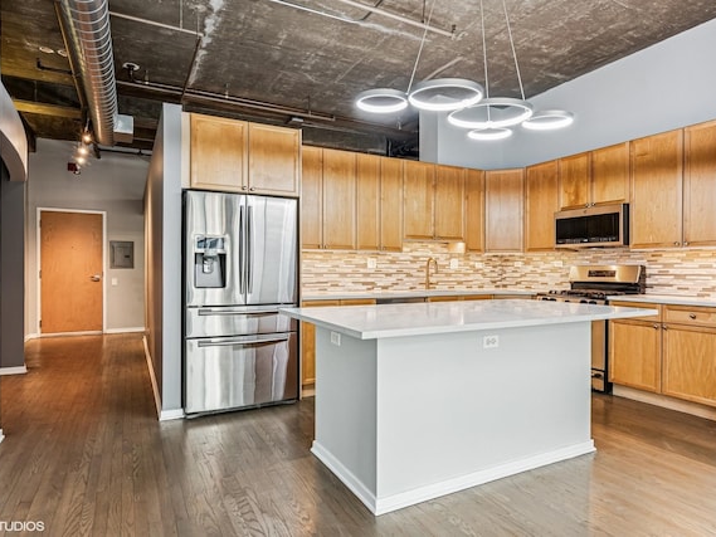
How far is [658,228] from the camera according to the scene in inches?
171

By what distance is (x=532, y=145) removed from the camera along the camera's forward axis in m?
6.02

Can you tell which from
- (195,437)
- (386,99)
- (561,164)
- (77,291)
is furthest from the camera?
(77,291)

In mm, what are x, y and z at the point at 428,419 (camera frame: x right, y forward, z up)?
(382, 2504, -823)

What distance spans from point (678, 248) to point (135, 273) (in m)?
8.09

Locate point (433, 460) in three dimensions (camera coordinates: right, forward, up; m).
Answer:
(0.41, 2.52, -1.05)

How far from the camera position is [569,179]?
17.0ft

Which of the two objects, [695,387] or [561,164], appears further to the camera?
[561,164]

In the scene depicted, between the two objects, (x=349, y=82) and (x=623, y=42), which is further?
(x=349, y=82)

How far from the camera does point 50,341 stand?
281 inches

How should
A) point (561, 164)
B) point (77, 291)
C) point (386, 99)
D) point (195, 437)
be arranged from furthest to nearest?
point (77, 291) → point (561, 164) → point (195, 437) → point (386, 99)

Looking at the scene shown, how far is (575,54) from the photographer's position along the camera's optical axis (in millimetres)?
4746

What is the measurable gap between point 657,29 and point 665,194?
1522 mm

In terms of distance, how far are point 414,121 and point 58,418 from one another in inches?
221

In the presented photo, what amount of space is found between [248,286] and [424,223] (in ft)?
7.99

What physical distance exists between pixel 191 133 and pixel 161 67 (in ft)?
5.49

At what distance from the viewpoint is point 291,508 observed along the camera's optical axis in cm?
234

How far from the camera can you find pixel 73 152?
7.70 meters

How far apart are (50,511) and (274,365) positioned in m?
2.04

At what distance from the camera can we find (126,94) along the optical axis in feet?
17.2

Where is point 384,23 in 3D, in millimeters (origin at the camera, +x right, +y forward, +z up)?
(232, 4072, 2182)

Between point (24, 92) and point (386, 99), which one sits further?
point (24, 92)

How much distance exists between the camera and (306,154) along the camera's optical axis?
15.6 feet
